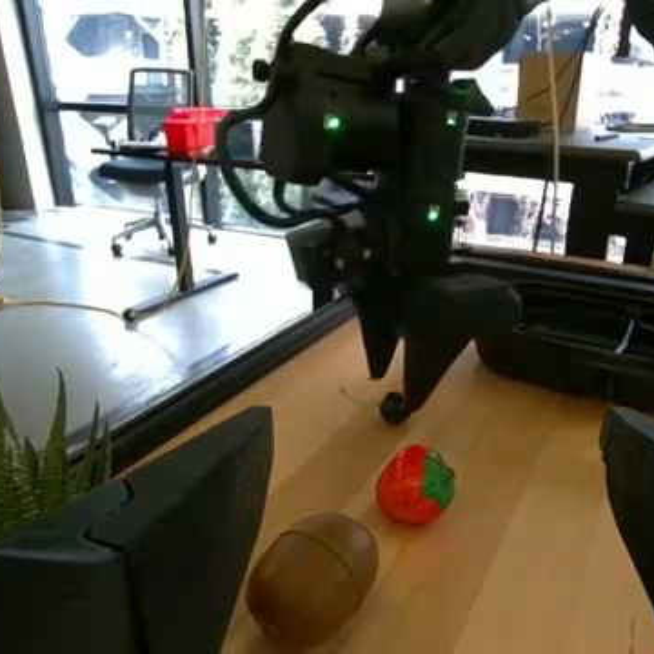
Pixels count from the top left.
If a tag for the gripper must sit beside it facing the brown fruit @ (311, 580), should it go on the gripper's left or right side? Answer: left
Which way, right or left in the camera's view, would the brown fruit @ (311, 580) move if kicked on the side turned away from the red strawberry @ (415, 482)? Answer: right
